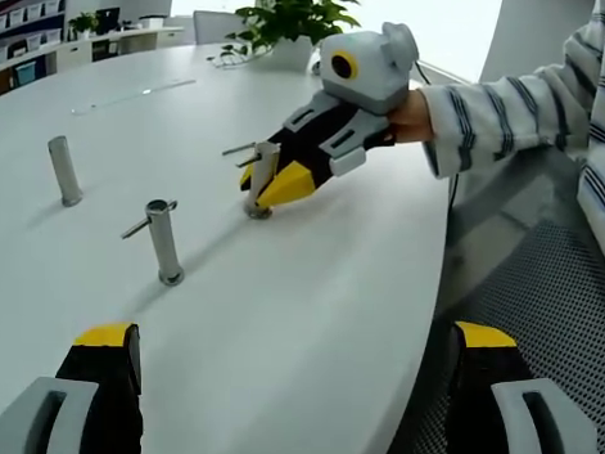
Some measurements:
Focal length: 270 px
Q: Which is nearer to us in this shot, the spot at pixel (457,215) or the spot at pixel (141,410)? Tell me briefly.
A: That would be the spot at pixel (141,410).
Q: Checking: how far is the spot at pixel (125,4) from my camera right now (centimetres)? Tell me briefly.
A: The depth is 302 cm.
Q: So how far away from us is the spot at pixel (412,3) in this picture (centimetres)? Tell me briefly.
A: Depth: 162 cm.
Q: What distance separates the spot at pixel (342,212) from the spot at pixel (141,410) (centimetres)? Tell me briefly.
A: Approximately 24 cm.
Q: closer to camera: the spot at pixel (380,319) or the spot at pixel (378,418)? Tell me briefly.
A: It looks like the spot at pixel (378,418) is nearer.
Q: Range to the spot at pixel (342,212) (centimetres)? Tell me briefly.
A: Maybe 27 cm.
Q: What is the distance between the spot at pixel (378,418) and the spot at pixel (125,4), measured point to point (centimetres)? Tell me briefly.
A: Roughly 627 cm in a straight line.
